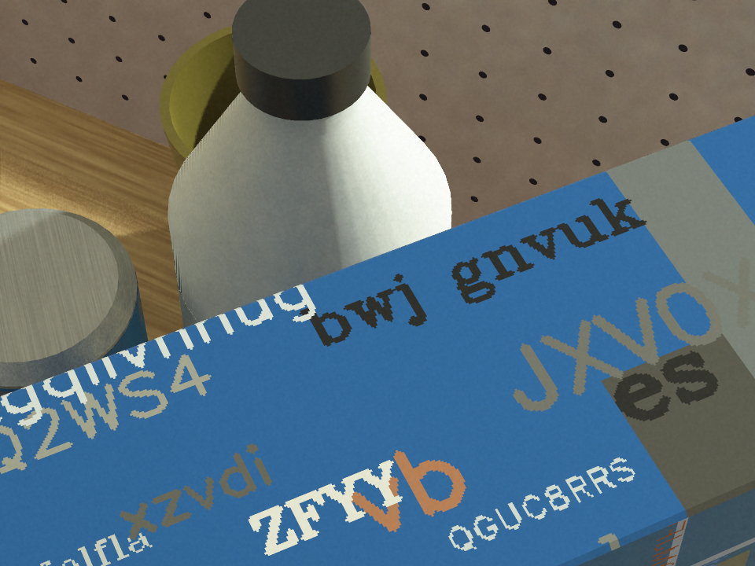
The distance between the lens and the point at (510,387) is 25.3 centimeters.
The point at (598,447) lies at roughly 24.7 centimeters from the camera.
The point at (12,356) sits 41.4 centimeters from the camera.
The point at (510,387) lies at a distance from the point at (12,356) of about 19.1 centimeters.
